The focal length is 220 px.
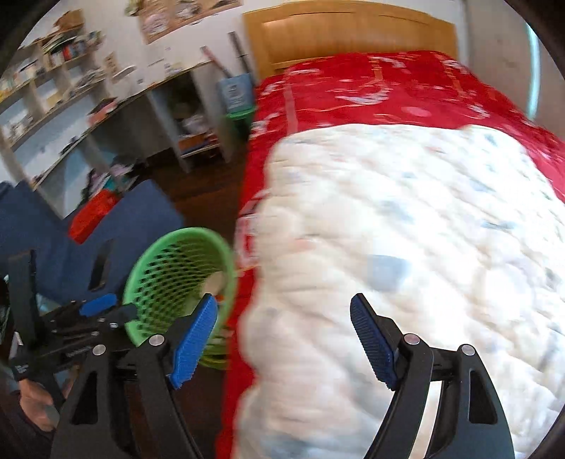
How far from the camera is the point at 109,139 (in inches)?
59.13

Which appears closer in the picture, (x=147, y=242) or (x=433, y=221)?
(x=433, y=221)

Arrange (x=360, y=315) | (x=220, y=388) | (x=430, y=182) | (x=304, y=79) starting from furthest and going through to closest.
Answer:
1. (x=304, y=79)
2. (x=220, y=388)
3. (x=430, y=182)
4. (x=360, y=315)

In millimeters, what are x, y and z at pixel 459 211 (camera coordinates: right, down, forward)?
(255, -41, 232)

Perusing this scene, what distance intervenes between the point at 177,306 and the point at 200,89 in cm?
122.9

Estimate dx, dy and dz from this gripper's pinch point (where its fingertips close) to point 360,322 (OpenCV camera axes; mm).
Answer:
(37, 4, -33)

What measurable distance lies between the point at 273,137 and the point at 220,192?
768 millimetres

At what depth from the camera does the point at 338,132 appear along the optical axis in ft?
1.30

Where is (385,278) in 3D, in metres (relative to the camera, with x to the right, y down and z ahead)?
(0.101, 0.037, 0.192)

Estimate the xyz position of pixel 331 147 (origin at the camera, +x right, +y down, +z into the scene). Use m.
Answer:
(0.090, -0.169, 0.364)

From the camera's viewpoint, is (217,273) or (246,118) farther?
(246,118)

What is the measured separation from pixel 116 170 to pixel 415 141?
2.19 metres

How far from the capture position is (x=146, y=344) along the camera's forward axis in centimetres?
6.7

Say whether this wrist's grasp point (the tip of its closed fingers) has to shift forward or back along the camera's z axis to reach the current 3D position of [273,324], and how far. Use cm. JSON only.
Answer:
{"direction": "forward", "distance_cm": 7.1}

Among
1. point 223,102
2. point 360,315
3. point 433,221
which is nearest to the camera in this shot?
point 360,315

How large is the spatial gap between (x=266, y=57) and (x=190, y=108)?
2.147 feet

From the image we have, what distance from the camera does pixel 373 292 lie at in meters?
0.19

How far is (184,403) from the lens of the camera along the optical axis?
1.895 ft

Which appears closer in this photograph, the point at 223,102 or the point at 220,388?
the point at 220,388

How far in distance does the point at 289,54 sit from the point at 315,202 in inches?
59.36

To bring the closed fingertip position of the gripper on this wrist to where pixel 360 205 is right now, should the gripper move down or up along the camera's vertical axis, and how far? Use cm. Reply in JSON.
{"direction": "up", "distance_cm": 7.9}

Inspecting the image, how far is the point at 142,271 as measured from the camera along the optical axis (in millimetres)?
408

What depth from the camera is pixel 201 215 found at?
3.922ft

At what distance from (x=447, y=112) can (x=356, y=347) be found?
0.78 m

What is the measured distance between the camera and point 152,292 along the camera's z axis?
42.8cm

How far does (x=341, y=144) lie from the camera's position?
14.24 inches

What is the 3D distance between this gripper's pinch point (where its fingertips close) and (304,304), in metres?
0.08
